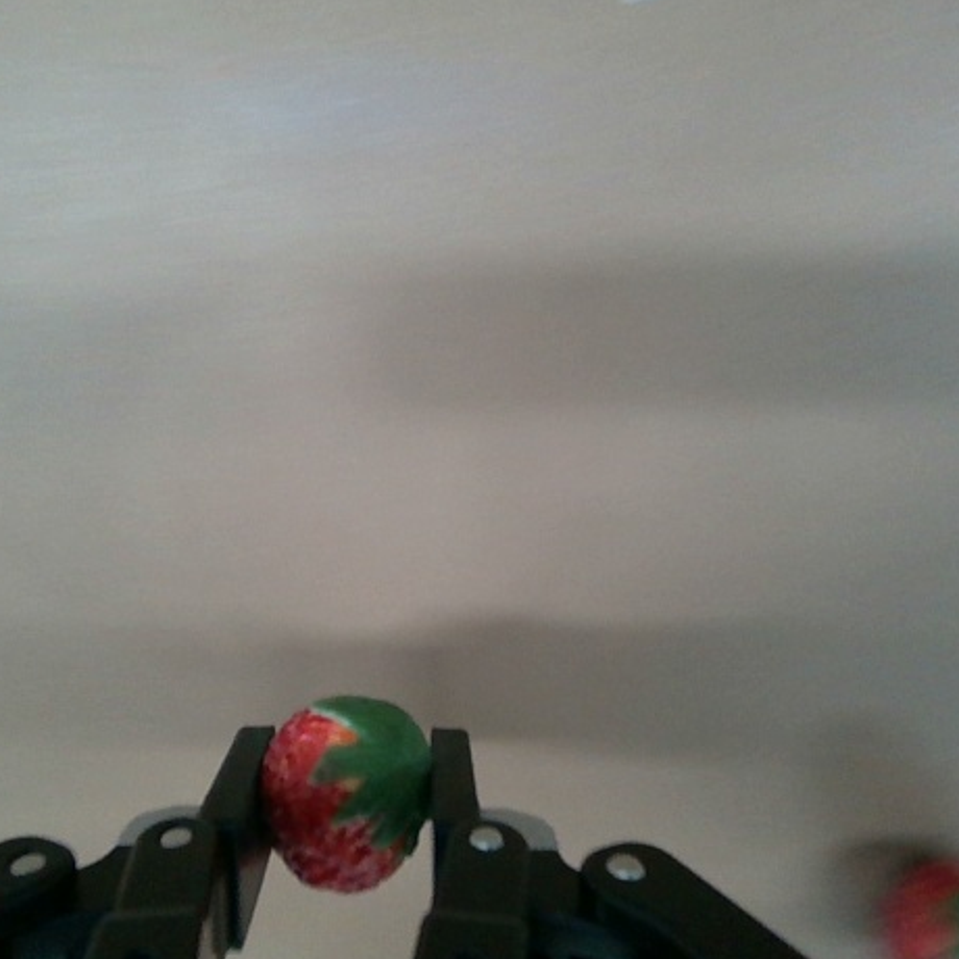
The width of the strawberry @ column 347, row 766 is 1.1 inches.
